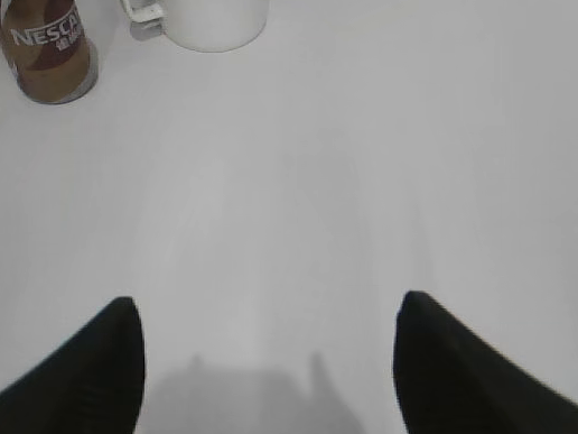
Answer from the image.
Robot, how far are your fingertips from the bottle seen at (x=30, y=8)? Answer in a sentence. The Euclidean distance from the gripper fingertips to the bottle seen at (x=30, y=8) is 29.5 cm.
